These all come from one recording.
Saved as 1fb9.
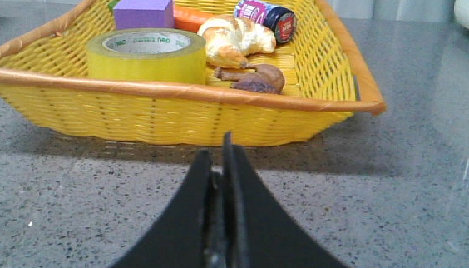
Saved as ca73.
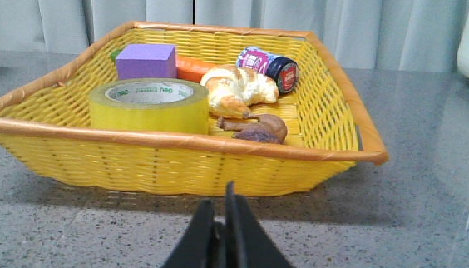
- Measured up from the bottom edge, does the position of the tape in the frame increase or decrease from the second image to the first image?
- increase
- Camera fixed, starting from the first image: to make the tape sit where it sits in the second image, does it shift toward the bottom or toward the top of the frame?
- toward the bottom
